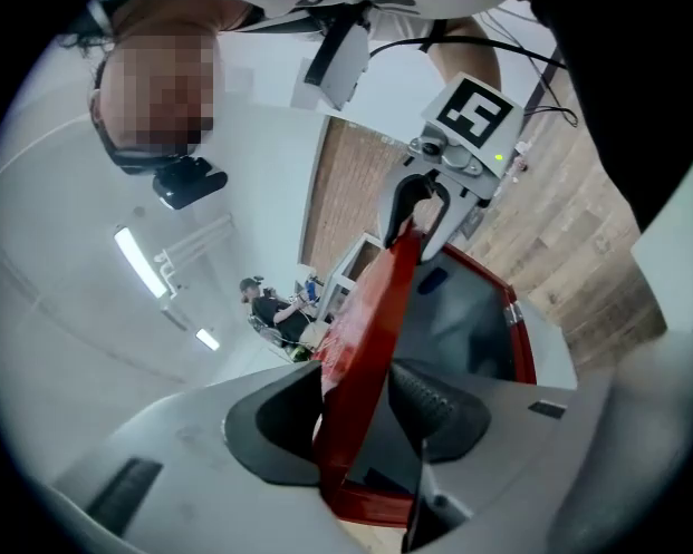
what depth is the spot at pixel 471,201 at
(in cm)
14.1 centimeters.

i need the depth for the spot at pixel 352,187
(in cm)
153.6 centimeters.

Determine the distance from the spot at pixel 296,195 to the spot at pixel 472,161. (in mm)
1874 millimeters.

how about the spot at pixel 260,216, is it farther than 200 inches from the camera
No.

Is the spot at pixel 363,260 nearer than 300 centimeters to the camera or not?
Yes.

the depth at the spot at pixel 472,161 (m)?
0.122 meters.

